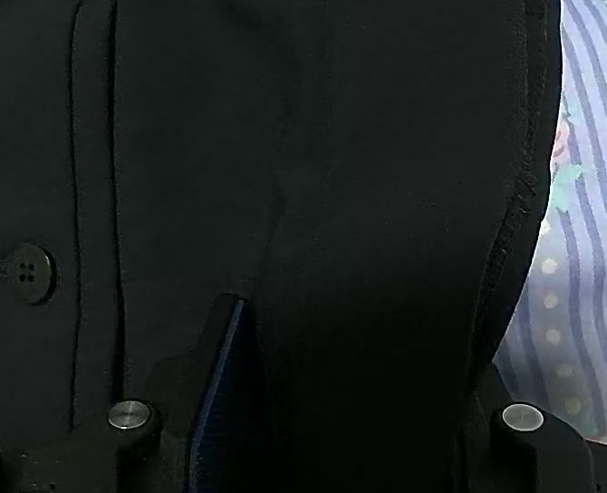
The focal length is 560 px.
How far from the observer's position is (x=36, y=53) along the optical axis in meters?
0.136

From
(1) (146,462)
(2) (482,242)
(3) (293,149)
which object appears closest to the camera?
(1) (146,462)

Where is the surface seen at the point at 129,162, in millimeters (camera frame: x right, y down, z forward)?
(-41, -19, 127)

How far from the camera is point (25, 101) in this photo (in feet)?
0.438

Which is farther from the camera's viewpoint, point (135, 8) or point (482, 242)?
point (135, 8)

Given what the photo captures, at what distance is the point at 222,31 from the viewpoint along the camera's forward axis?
5.23 inches

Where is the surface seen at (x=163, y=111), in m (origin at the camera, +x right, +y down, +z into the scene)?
(-0.034, -0.032, 0.130)

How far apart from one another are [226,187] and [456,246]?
0.055 metres

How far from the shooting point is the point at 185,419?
0.080 m

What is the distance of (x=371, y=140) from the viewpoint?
0.111 metres

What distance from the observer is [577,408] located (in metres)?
0.115

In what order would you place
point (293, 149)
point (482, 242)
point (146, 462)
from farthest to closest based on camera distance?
point (293, 149), point (482, 242), point (146, 462)

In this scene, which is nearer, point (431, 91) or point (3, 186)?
point (431, 91)

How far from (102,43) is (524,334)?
0.127 m

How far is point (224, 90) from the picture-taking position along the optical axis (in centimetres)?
13.0

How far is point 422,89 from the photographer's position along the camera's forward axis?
0.360 ft

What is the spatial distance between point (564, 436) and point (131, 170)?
10.6 centimetres

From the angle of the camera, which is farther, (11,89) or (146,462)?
(11,89)

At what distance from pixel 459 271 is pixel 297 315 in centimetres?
3.0

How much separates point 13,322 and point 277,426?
0.069m

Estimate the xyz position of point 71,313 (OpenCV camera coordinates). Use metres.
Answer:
(-0.053, 0.017, 0.121)

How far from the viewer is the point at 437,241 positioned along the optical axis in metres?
0.097
